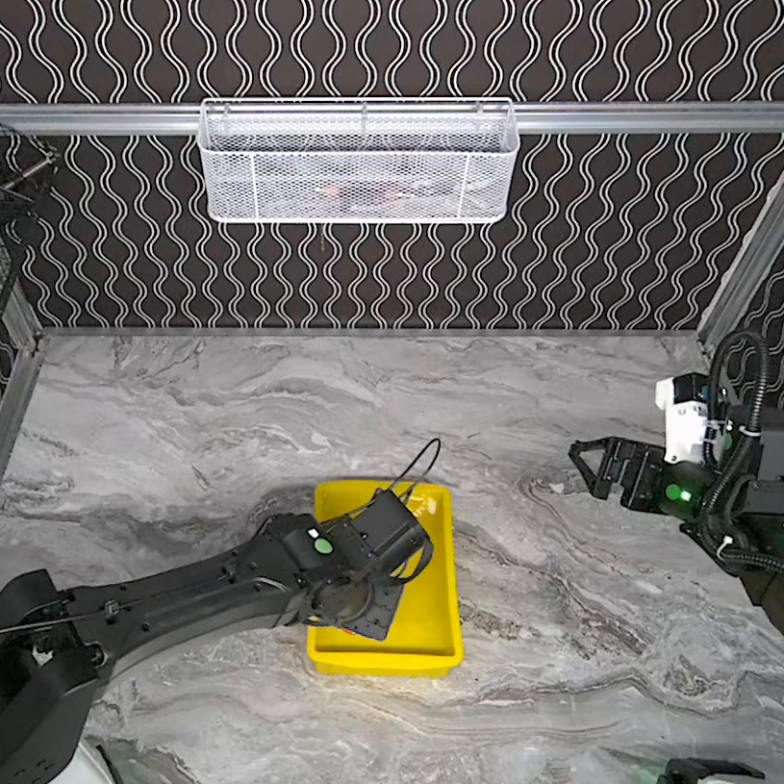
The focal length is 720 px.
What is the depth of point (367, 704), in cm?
85.1
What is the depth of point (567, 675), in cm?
87.1
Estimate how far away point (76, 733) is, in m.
0.452
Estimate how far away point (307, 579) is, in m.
0.561
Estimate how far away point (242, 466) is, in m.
1.062
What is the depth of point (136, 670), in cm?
48.6
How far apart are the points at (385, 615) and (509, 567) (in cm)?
28.6
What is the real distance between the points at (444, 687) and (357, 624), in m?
0.199
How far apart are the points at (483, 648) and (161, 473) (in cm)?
51.1
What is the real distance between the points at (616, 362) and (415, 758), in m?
0.717
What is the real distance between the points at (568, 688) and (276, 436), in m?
0.527
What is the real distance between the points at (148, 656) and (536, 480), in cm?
70.6
